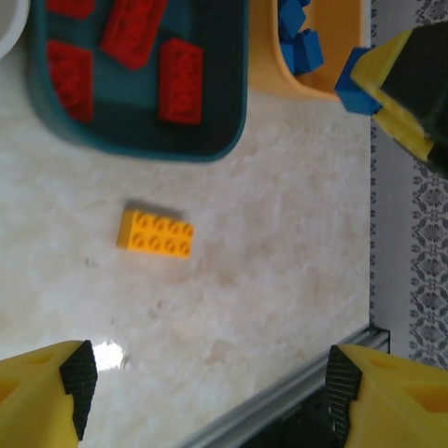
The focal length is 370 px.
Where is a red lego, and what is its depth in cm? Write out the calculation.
Location: (134, 21)
Edge pixels: (109, 21), (155, 36)
Apparent size = √((155 − 109)² + (36 − 21)²) = 48 px
Physical size ≈ 3.6 cm
Distance = focal length × physical size ÷ apparent size = 370 × 3.6 ÷ 48 = 27.8 cm
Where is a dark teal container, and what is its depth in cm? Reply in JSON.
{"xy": [126, 126], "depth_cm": 29.9}
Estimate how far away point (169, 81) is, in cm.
30.4
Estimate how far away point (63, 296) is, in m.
0.277
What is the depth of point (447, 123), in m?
0.187
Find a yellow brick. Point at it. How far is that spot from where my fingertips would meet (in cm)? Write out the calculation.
Where the fingertips would meet: pixel (211, 361), depth ≈ 9.4 cm
Yellow brick: pixel (145, 232), depth ≈ 29.9 cm
Forward = object depth − fingertip depth = 29.9 − 9.4 = 20.5 cm
Right of the fingertips ≈ -5.2 cm
Down from the fingertips ≈ -3.0 cm
Total distance = √(forward² + right² + down²) = √(20.5² + (-5.2)² + (-3.0)²) = 21.4 cm
